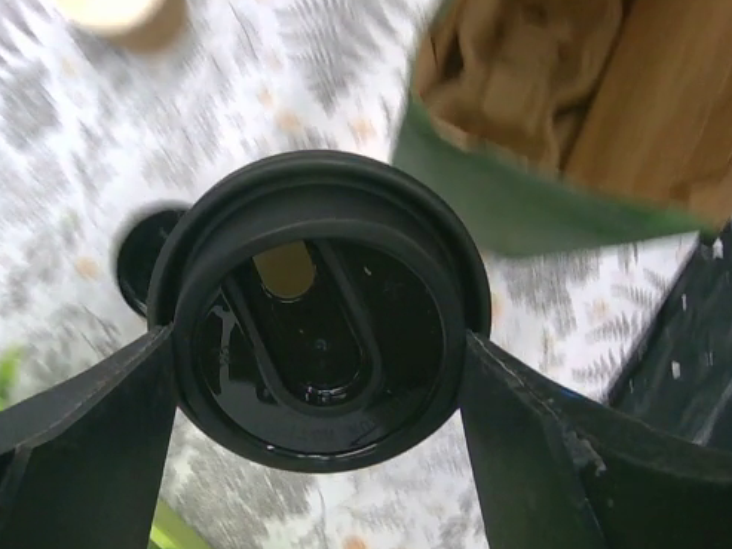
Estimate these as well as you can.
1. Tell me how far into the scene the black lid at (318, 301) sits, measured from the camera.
143 mm
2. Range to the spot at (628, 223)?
210 mm
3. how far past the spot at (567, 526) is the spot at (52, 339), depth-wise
374 mm
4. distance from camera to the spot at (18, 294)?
459 mm
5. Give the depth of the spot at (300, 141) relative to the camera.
462 mm
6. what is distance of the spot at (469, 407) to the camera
137 mm
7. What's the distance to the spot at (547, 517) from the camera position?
91 mm
